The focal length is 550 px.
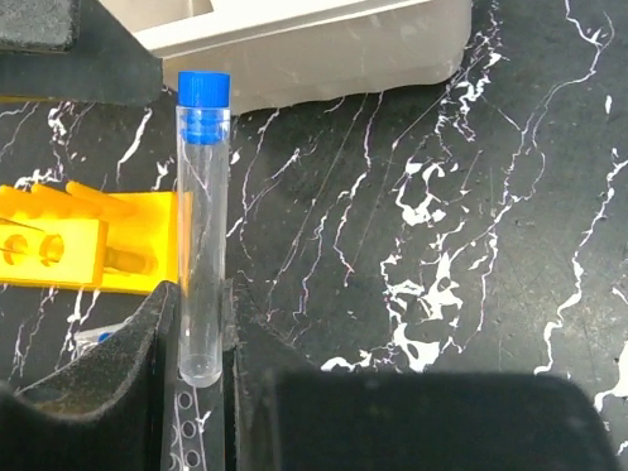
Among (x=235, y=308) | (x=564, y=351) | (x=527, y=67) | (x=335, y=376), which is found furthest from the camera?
(x=527, y=67)

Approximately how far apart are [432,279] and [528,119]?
109 millimetres

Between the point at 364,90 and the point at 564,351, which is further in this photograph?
the point at 364,90

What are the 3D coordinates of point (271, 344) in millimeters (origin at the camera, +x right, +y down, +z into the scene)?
(-8, 19, 96)

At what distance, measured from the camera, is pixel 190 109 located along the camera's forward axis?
0.126 meters

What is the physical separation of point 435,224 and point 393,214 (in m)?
0.026

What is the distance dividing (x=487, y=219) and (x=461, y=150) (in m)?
0.044

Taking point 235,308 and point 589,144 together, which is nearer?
point 235,308

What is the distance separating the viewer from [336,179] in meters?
0.368

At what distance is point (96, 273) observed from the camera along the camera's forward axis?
30.9cm

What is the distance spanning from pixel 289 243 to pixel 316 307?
0.046 meters

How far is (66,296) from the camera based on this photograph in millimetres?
420

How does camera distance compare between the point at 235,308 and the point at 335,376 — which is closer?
the point at 335,376

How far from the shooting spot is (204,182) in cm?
13.5

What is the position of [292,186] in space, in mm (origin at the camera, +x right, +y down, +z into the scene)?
(-16, -34, 377)

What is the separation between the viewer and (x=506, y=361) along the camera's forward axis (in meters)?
0.320

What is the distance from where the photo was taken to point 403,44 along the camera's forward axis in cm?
28.2

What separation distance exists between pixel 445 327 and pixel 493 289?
0.034 meters

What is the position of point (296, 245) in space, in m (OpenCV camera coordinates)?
(-0.013, 0.007, 0.368)

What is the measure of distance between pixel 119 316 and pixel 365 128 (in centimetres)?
22.6

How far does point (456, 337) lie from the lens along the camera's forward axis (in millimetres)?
330

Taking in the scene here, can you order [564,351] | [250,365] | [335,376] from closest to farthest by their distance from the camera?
[335,376], [250,365], [564,351]

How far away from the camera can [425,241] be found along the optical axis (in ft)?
1.129
